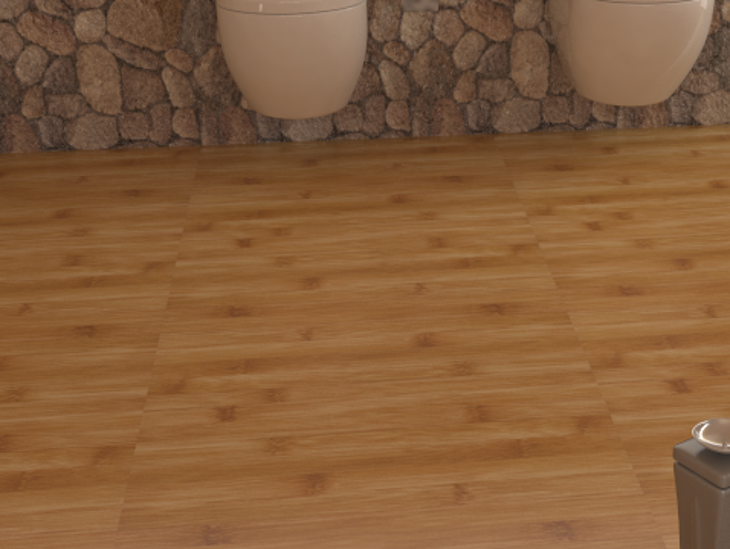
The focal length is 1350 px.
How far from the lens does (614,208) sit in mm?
3349

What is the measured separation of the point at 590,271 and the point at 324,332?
64 cm

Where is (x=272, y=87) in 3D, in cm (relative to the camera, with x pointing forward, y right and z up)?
(342, -23, 46)

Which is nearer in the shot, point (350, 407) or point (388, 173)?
point (350, 407)

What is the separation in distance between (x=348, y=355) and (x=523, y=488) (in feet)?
1.93

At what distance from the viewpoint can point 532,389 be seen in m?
2.49

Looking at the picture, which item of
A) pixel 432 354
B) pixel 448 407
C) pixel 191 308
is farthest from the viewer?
pixel 191 308

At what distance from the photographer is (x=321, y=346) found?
2.70m

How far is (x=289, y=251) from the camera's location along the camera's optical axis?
3.17 meters

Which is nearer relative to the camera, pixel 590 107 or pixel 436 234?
pixel 436 234

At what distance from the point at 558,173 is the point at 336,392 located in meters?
1.33

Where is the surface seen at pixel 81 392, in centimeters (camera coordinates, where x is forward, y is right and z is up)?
(256, -52, -22)

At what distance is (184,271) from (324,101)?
0.66 m

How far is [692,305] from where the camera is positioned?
2805 millimetres

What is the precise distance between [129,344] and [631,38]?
57.5 inches

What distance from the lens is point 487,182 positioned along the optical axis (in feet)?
11.7

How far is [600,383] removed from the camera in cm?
250

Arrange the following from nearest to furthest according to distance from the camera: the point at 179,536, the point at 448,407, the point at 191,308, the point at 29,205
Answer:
the point at 179,536
the point at 448,407
the point at 191,308
the point at 29,205

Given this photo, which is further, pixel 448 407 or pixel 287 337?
pixel 287 337

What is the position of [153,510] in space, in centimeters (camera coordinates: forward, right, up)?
(217, -33, -37)

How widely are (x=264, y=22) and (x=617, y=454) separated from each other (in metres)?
1.51

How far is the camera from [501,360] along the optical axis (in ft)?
8.55

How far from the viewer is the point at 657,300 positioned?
9.29 feet
